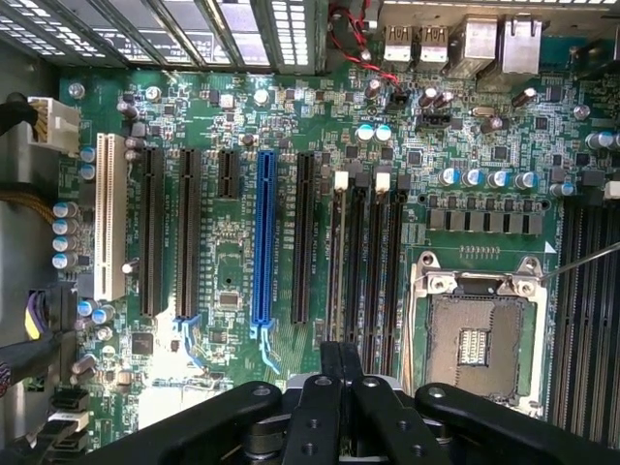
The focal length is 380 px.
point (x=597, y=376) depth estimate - 0.21 m
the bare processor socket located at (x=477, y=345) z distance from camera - 0.21 m
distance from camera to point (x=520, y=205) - 0.20 m
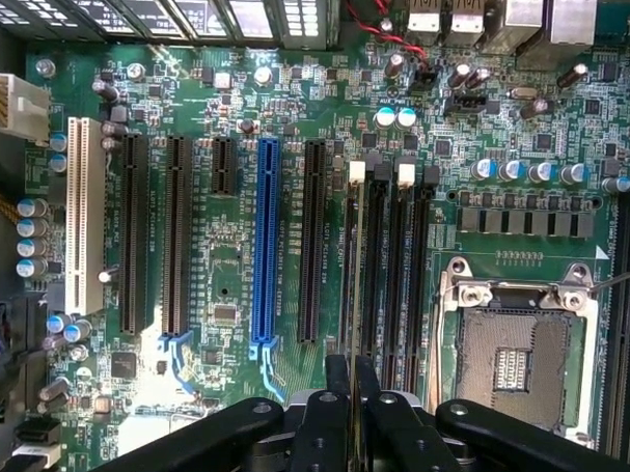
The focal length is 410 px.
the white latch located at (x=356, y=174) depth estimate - 0.17 m
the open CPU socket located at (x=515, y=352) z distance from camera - 0.19 m
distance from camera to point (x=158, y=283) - 0.19 m
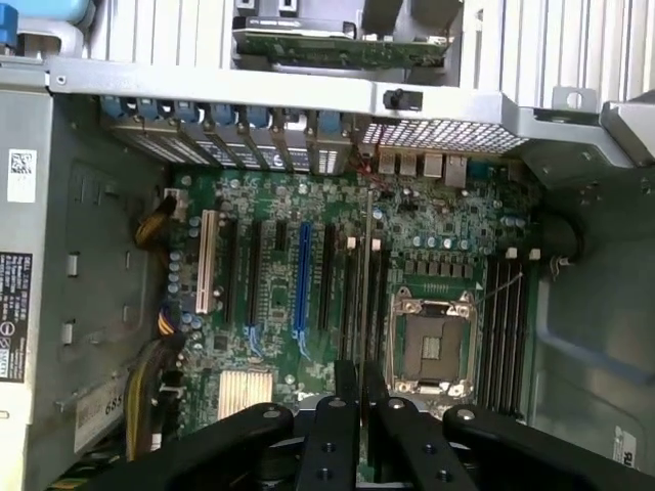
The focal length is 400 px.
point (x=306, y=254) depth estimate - 0.34 m
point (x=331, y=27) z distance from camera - 0.29 m
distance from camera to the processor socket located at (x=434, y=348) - 0.35 m
